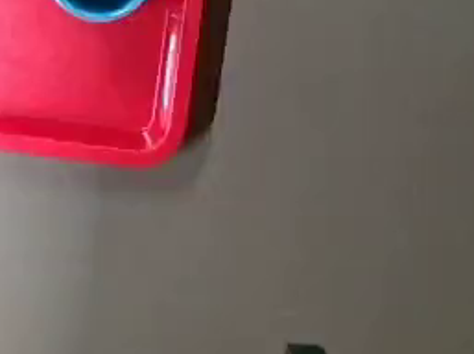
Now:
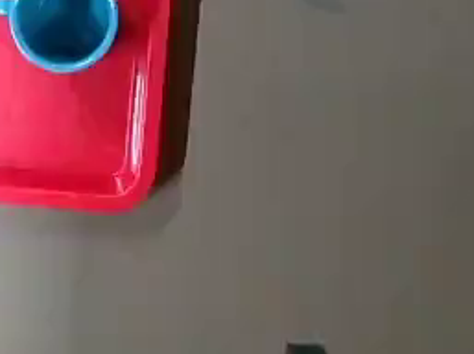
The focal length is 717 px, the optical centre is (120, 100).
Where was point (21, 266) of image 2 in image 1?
[43, 219]
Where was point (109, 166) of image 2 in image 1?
[138, 120]
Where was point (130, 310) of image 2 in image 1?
[152, 267]
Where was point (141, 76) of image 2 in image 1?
[175, 28]
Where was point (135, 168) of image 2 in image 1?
[165, 123]
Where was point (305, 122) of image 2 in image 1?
[341, 82]
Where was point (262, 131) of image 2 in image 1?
[297, 90]
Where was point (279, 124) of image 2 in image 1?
[314, 83]
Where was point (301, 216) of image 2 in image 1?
[332, 178]
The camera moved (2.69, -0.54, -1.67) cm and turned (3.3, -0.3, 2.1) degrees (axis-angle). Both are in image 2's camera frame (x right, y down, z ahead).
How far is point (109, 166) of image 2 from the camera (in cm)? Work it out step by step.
Match in image 1: (138, 120)
Lens distortion: small
Without the rotation = (138, 120) rotated by (-3.3, 0.3, -2.1) degrees = (143, 161)
Parallax in x = 143 − 109 = 34 px
Pixels from centre = 143 − 120 = 23 px
Depth = (focal length × move right − pixels from centre × move ahead) ÷ parallax = (717 × 2.69 − 23 × (-1.67)) ÷ 34 = (1928.73 − (-38.41)) ÷ 34 = 1967.14 ÷ 34 = 57.9 cm
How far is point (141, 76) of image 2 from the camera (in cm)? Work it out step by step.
Match in image 1: (175, 28)
Lens distortion: small
Without the rotation = (175, 28) rotated by (-3.3, 0.3, -2.1) degrees = (177, 67)
Parallax in x = 177 − 141 = 36 px
Pixels from centre = 177 − 120 = 57 px
Depth = (focal length × move right − pixels from centre × move ahead) ÷ parallax = (717 × 2.69 − 57 × (-1.67)) ÷ 36 = (1928.73 − (-95.19)) ÷ 36 = 2023.92 ÷ 36 = 56.2 cm
